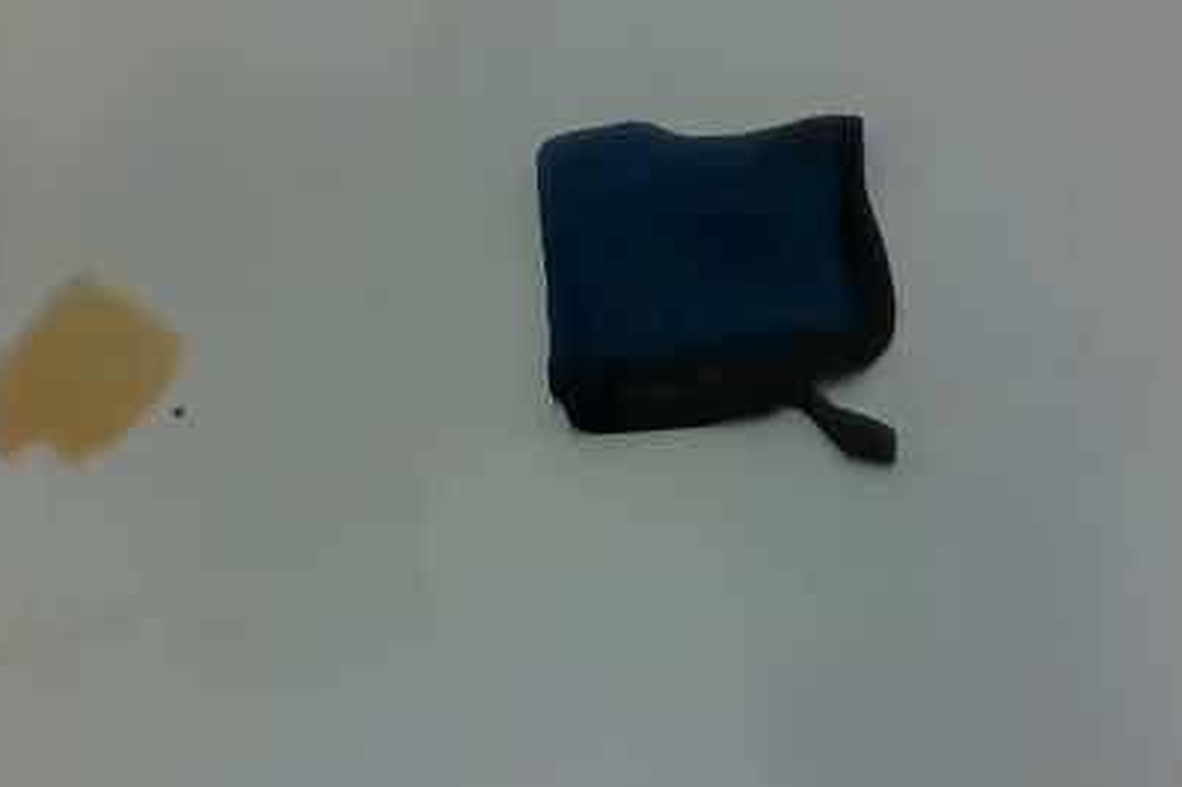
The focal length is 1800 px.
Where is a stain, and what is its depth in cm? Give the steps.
Location: (96, 360)
Endpoints: (16, 453), (139, 307)
Apparent span = √((139 - 16)² + (453 - 307)²) = 191 px
True span ≈ 6.5 cm
Distance from the camera = focal length × true span / apparent span = 1800 × 6.5 / 191 = 61.3 cm
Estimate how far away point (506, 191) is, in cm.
62.4
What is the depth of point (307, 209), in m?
0.63
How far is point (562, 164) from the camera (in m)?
0.62
